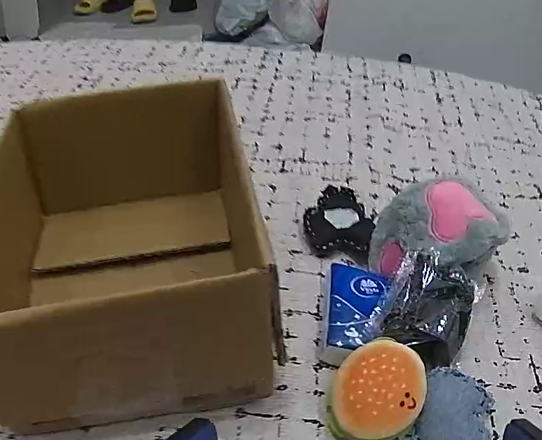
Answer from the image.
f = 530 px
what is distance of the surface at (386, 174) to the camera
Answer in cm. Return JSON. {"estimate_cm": 45.5}
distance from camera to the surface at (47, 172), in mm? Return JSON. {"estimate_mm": 360}
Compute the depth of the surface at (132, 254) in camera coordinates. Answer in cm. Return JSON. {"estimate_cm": 33.4}
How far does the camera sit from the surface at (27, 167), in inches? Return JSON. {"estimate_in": 13.7}
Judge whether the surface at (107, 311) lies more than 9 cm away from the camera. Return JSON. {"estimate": true}
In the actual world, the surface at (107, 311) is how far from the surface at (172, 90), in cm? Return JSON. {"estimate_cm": 18.7}
